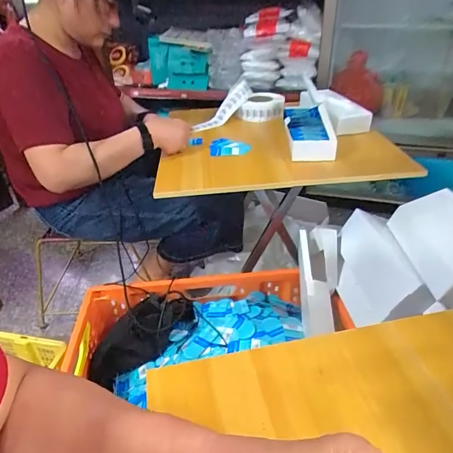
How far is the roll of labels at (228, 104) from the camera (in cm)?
115.1
